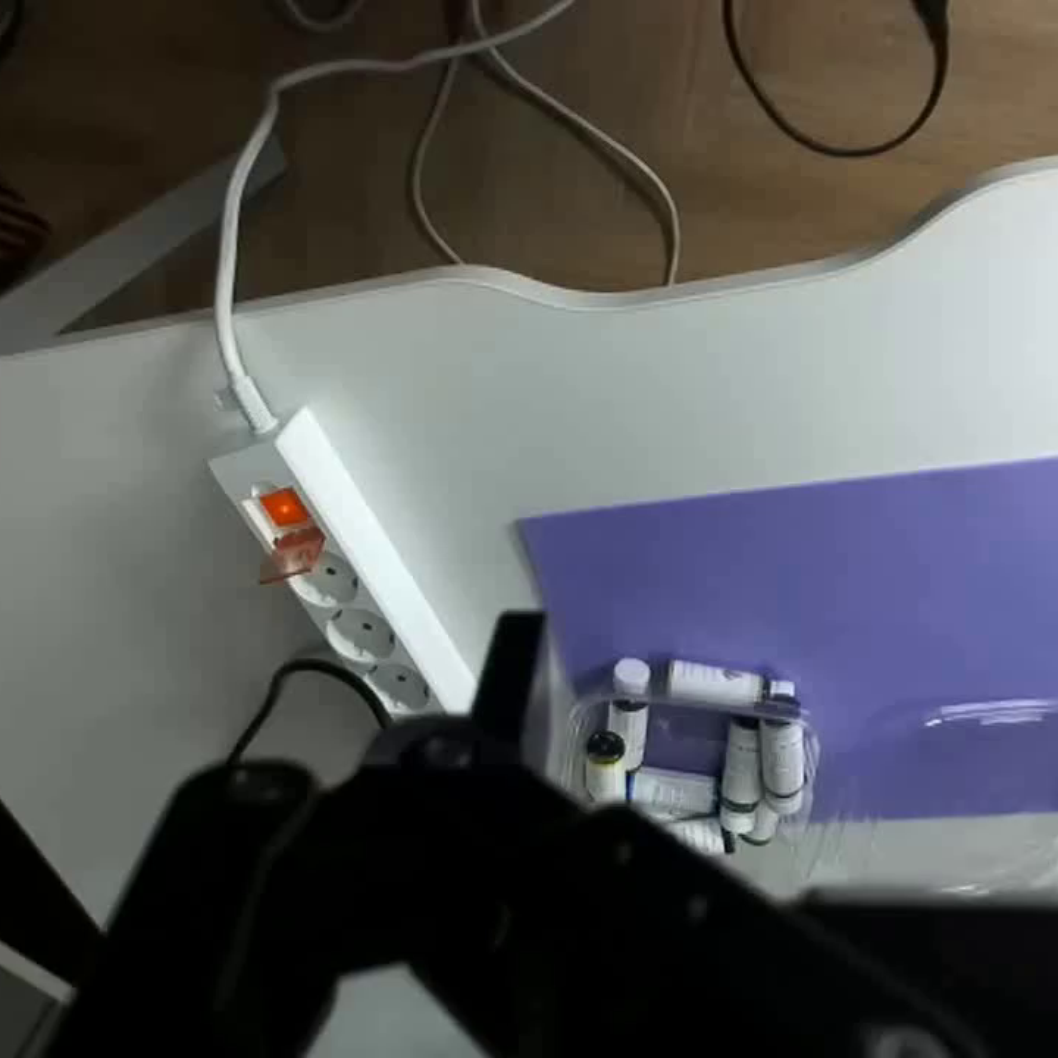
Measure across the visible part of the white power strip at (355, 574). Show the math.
Actual span: about 5.9 cm
Edges: (303, 607), (394, 551)
Apparent span = sqrt((394 - 303)^2 + (607 - 551)^2) = 107 px
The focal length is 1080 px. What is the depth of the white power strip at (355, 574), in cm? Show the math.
Depth = focal length * actual span / apparent span = 1080 * 5.9 / 107 = 59.6 cm
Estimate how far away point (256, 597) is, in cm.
66.3
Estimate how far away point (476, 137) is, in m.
1.245
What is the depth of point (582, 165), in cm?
124.2
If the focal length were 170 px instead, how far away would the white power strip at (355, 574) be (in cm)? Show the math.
Depth = focal length * actual span / apparent span = 170 * 5.9 / 107 = 9.4 cm
